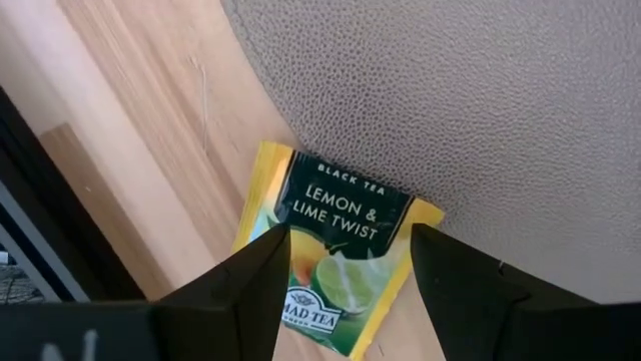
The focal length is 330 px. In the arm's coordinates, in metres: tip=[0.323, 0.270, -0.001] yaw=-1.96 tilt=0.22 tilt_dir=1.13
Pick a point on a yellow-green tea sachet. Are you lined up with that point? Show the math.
Yellow-green tea sachet: pixel (326, 247)
Where the gripper would land: (353, 239)
Offset right in the image ≈ -0.009 m
Offset up in the image ≈ -0.002 m
Image right, in the arm's axes = (cos(yaw), sin(yaw)) = (cos(-1.96), sin(-1.96)) = (-0.379, -0.925)
Image up, in the arm's axes = (-sin(yaw), cos(yaw)) = (0.925, -0.379)
Move = offset right × image right + offset up × image up = -0.009 × (-0.379, -0.925) + (-0.002) × (0.925, -0.379) = (0.002, 0.009) m
Goal = tip + move = (0.323, 0.270) + (0.002, 0.009) = (0.325, 0.279) m
Length of the move = √(0.002² + 0.009²) = 0.009 m
Lined up (within 0.02 m)? 0.009 < 0.02, so yes
